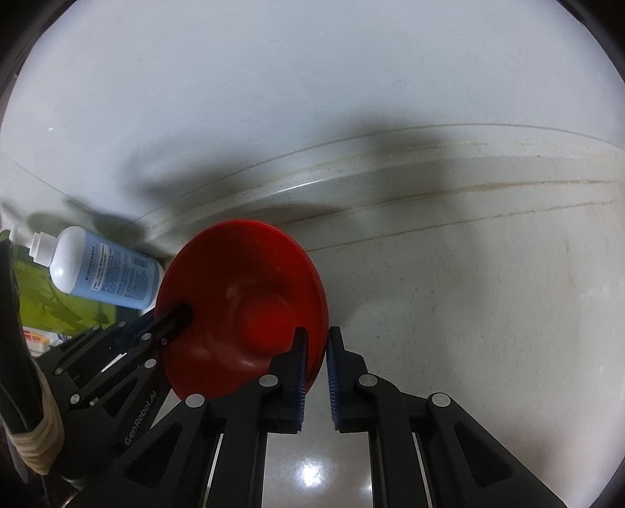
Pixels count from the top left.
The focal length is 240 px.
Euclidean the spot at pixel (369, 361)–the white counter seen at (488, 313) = 9.2 cm
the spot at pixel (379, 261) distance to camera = 16.7 cm
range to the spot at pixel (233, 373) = 14.6 cm
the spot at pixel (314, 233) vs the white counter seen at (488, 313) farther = The spot at pixel (314, 233)
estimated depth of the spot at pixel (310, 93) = 10.1 cm
